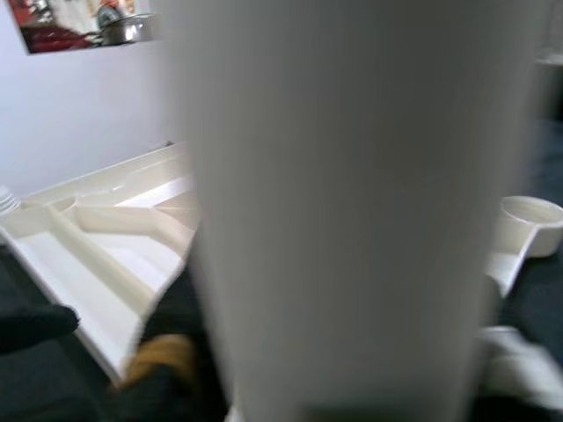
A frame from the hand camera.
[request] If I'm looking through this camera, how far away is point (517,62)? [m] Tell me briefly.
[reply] Somewhere near 0.042 m.
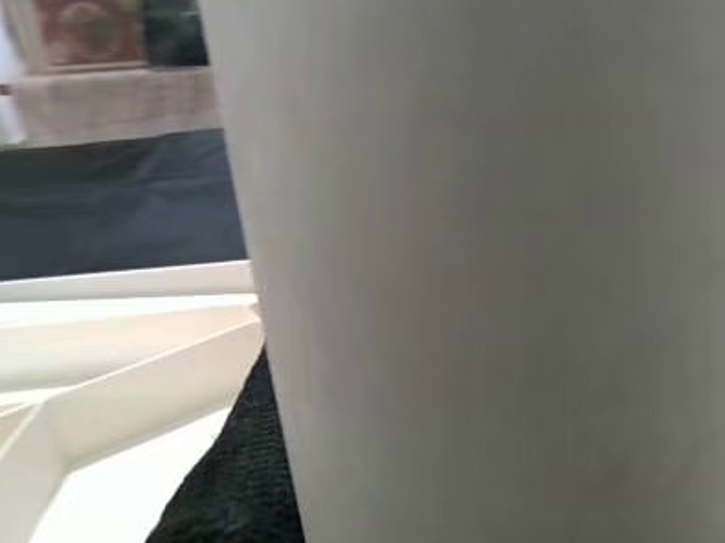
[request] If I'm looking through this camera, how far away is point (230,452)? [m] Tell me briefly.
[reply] Somewhere near 0.068 m.
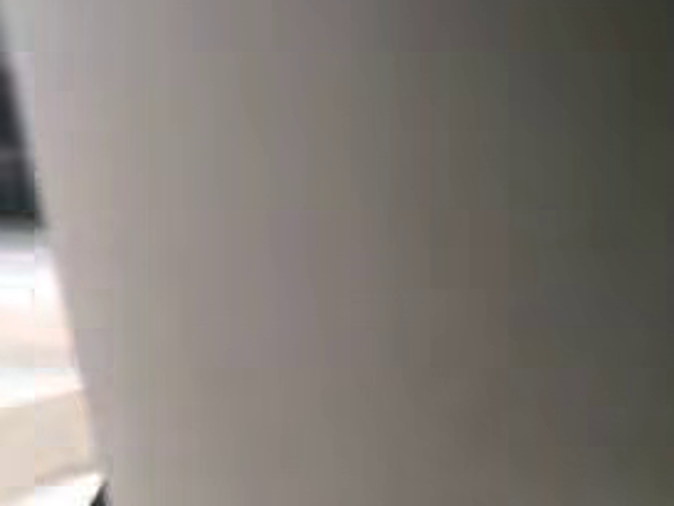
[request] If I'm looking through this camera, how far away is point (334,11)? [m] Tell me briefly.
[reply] Somewhere near 0.038 m.
